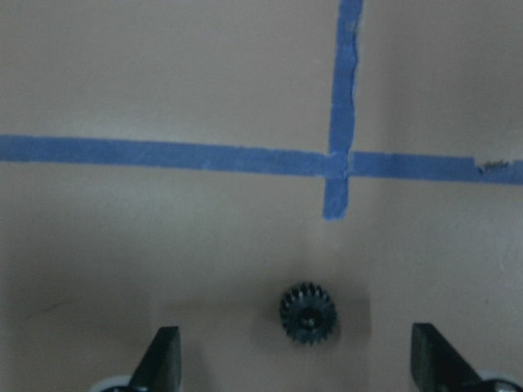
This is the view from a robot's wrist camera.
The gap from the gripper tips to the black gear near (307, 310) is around 1.5 cm.
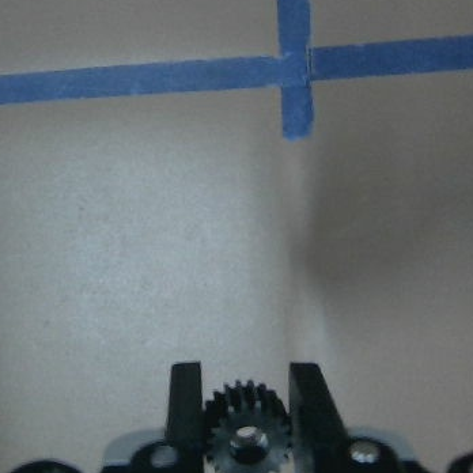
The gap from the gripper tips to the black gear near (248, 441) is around 1.0 cm.
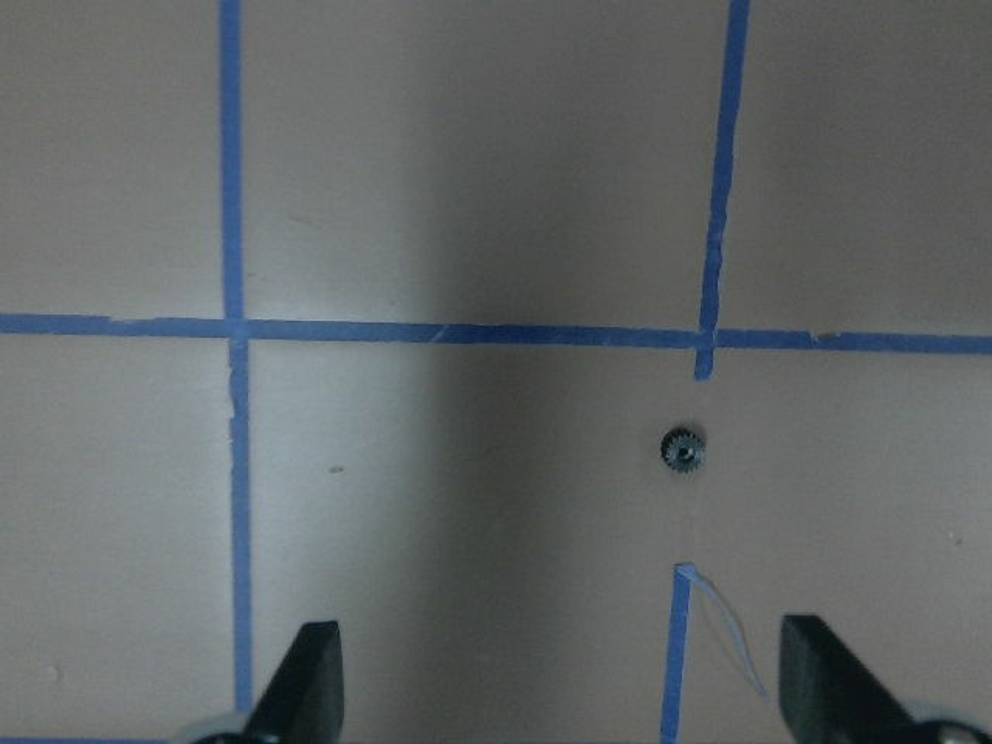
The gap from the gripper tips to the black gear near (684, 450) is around 24.1 cm.
